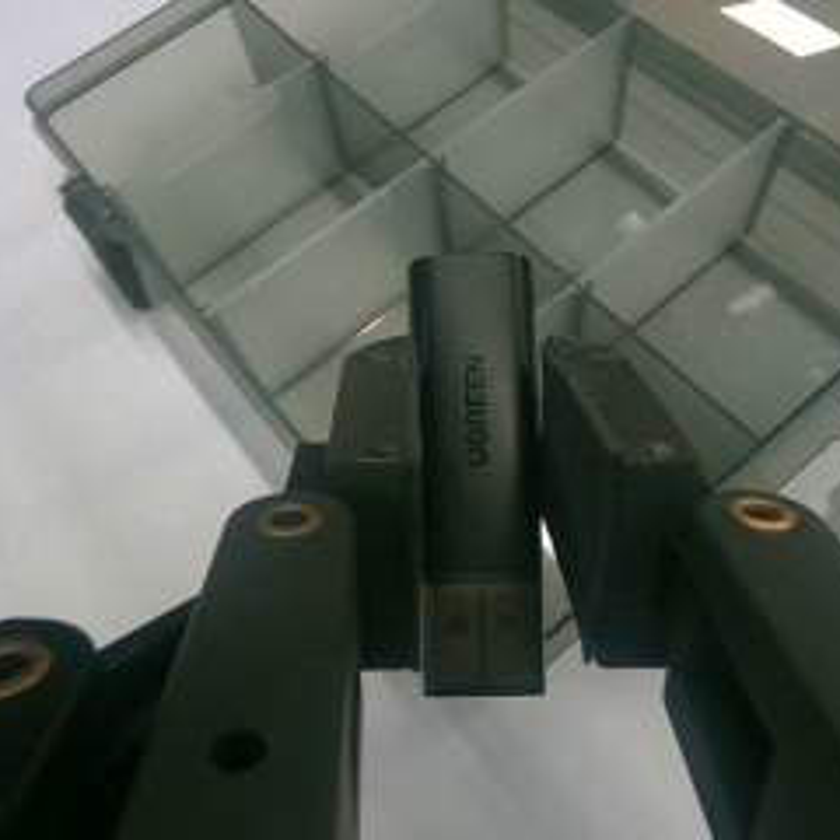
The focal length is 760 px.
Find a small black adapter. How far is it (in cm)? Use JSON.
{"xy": [481, 460], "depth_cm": 10.2}
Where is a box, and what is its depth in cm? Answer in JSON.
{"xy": [526, 159], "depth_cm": 20.0}
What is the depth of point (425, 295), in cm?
11.5
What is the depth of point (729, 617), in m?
0.065
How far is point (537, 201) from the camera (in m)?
0.216
